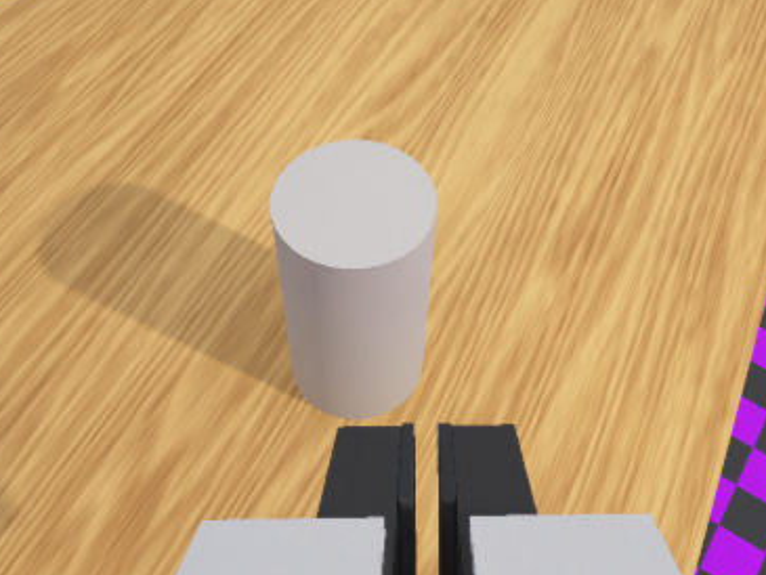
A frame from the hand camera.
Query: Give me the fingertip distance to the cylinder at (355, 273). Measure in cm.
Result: approximately 7.0 centimeters
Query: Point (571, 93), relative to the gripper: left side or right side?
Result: right
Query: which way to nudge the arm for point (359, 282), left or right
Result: left
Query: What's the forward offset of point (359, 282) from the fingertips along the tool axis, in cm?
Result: approximately 6.9 centimeters
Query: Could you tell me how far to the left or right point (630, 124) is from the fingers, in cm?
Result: right 7.2 centimeters
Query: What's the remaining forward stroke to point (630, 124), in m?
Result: approximately 0.198 meters
